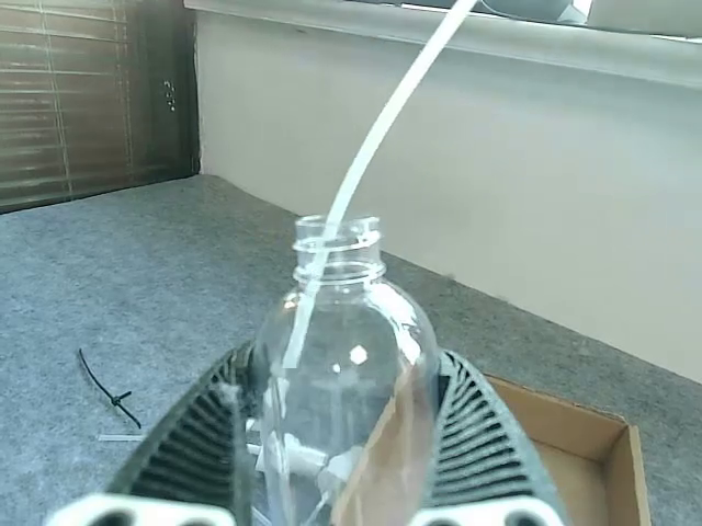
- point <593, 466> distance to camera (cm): 34.3
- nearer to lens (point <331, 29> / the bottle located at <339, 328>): bottle located at <339, 328>
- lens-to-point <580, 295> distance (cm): 48.9
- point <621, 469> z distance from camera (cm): 31.3
